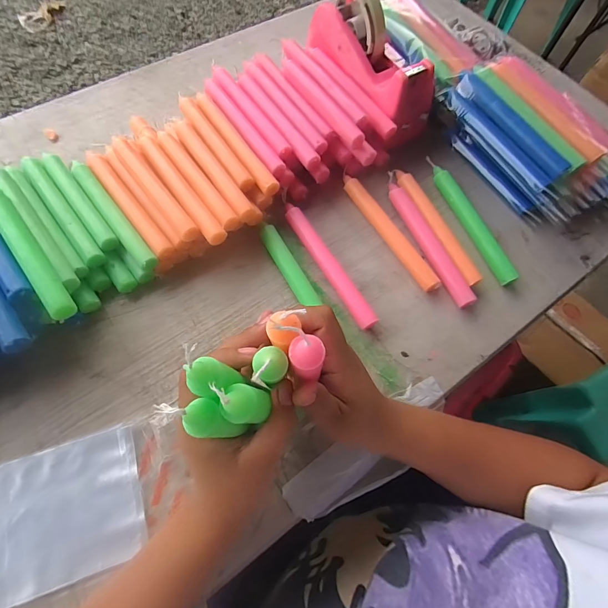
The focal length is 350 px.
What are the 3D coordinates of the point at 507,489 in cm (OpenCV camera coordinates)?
(16.2, 14.7, 27.8)

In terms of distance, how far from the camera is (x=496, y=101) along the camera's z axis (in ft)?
1.250

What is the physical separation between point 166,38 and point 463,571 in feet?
6.698

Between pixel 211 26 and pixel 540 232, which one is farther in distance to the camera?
pixel 211 26

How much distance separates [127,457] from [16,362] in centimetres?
14.5

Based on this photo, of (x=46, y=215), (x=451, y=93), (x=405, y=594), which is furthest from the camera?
(x=451, y=93)

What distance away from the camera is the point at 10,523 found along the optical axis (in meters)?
0.271

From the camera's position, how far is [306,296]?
353 millimetres

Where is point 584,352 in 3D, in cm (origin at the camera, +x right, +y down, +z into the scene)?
(71.0, 12.3, 88.9)

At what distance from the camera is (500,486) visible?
27.9cm

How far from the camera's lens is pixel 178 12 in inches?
64.08

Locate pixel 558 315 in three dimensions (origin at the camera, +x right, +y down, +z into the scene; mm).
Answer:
(668, 30, 921)

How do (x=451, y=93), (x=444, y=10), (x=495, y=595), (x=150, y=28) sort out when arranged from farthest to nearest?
(x=150, y=28)
(x=444, y=10)
(x=451, y=93)
(x=495, y=595)

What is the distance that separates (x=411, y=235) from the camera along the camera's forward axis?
1.309 ft

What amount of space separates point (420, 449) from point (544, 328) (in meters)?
0.839

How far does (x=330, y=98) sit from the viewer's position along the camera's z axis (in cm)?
39.9

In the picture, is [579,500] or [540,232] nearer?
[579,500]

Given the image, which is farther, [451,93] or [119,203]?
[451,93]

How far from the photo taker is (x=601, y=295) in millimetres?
1255

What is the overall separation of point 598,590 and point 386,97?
1.487 ft

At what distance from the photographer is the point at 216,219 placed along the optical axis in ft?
1.138

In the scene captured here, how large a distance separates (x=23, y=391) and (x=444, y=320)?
41.2 cm

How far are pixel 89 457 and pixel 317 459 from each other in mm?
191
